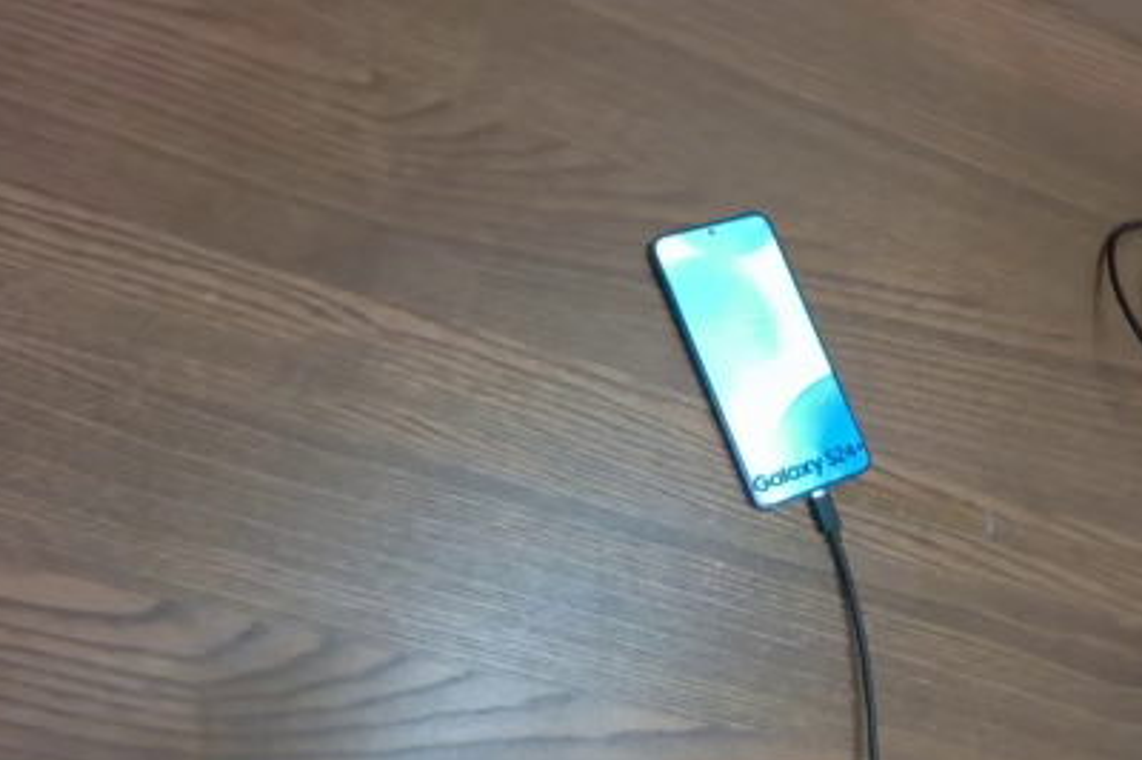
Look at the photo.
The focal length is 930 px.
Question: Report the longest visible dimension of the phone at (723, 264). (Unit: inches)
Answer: 6.2 inches end to end.

